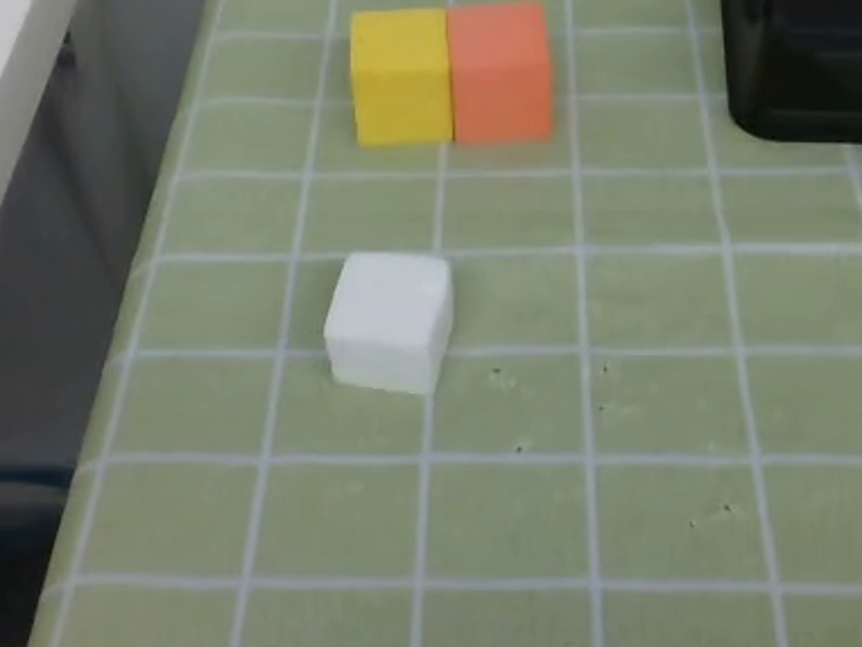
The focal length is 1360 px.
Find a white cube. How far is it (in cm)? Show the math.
Pixel: (390, 322)
Opposite edges: (379, 391), (398, 252)
Span in the image = sqrt((398 - 379)^2 + (391 - 252)^2) = 140 px
Physical span ≈ 4.4 cm
Depth = focal length * physical span / span in the image = 1360 * 4.4 / 140 = 42.7 cm
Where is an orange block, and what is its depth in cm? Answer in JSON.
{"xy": [501, 71], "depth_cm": 49.0}
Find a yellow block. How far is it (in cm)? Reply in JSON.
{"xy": [399, 75], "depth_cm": 49.1}
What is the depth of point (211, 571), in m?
0.393
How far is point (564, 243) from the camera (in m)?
0.474
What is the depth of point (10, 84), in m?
0.549
